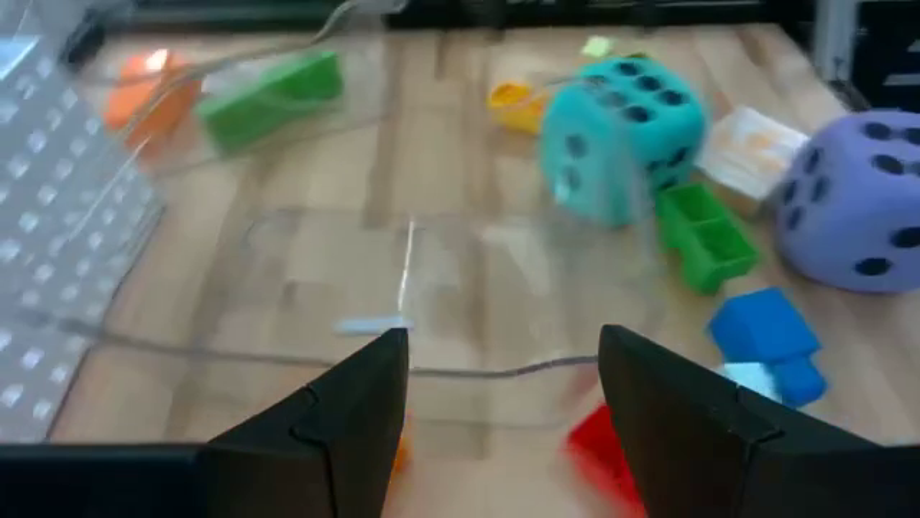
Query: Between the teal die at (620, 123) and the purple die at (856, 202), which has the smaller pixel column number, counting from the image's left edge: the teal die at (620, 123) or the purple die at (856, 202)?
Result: the teal die
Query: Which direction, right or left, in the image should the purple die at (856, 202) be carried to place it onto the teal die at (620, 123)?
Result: left
